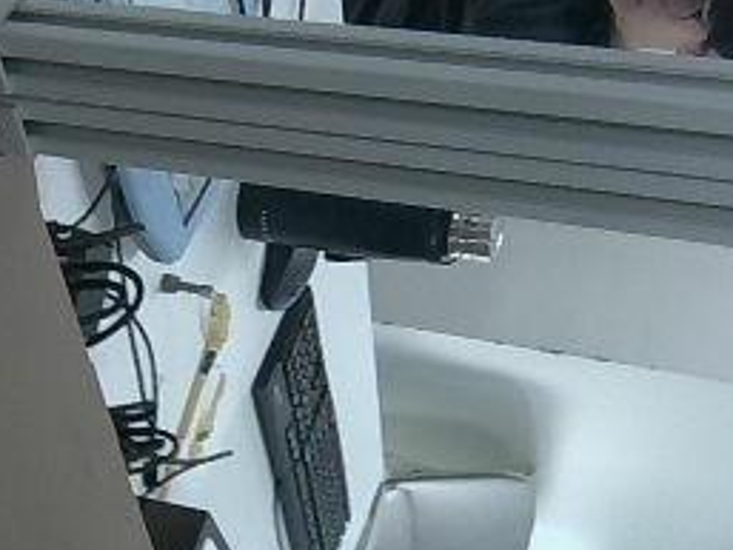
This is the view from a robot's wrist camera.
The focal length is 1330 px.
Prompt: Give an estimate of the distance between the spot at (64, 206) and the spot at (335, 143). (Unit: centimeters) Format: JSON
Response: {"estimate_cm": 39.4}

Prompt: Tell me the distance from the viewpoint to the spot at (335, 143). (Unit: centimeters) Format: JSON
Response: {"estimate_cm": 51.4}

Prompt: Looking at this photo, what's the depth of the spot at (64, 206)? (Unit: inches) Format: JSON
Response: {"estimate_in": 34.0}

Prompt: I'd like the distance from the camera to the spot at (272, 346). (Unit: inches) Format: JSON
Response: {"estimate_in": 51.5}

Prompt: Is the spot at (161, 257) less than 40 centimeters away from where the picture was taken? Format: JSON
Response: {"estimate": false}

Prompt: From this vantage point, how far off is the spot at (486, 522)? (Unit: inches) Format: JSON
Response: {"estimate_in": 103.7}

